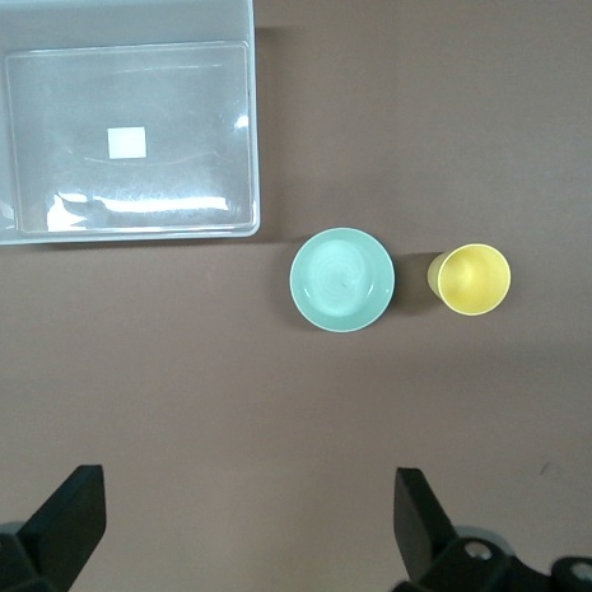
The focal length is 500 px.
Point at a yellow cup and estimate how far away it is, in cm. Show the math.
Location: (470, 276)
Opposite edges: (469, 245), (469, 315)
Size in pixels = 315 - 245 = 70 px
Physical size ≈ 7.7 cm
Depth = focal length * physical size / size in pixels = 500 * 7.7 / 70 = 55.0 cm
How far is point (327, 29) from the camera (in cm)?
56.8
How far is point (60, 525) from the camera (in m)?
0.121
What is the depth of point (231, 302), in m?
0.615
